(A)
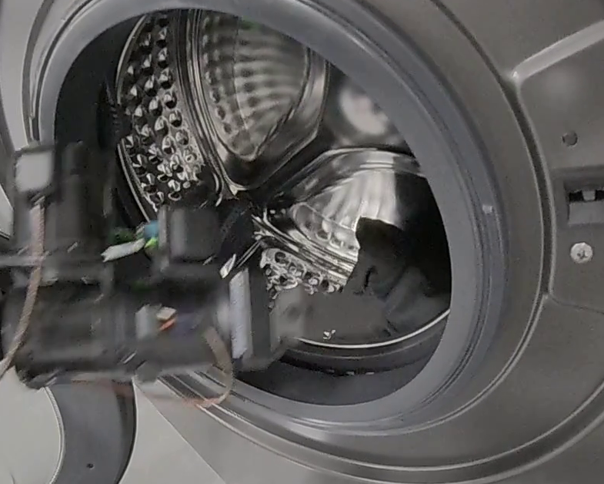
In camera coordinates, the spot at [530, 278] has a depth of 16cm.
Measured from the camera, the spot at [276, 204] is 61cm away.
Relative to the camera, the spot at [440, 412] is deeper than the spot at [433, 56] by 9cm.
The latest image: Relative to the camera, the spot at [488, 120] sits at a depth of 14cm.
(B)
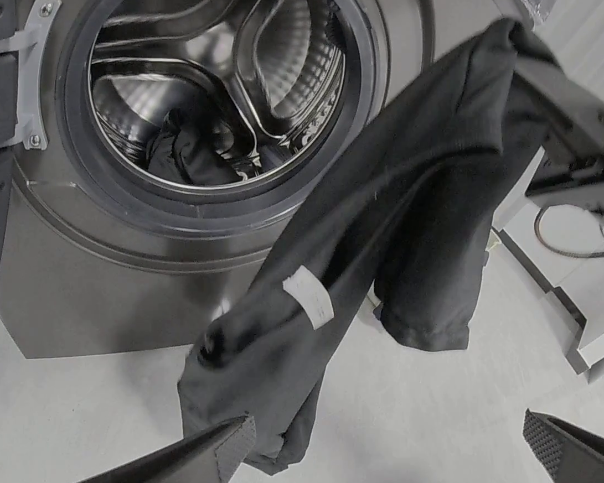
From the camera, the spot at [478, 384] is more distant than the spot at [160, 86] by 27cm.
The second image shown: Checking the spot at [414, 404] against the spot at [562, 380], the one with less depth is the spot at [414, 404].
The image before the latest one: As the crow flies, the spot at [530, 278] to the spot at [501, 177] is 4cm.
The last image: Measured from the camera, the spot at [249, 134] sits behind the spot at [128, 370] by 14cm.
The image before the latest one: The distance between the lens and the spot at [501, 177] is 15cm.
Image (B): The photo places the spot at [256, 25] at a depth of 45cm.
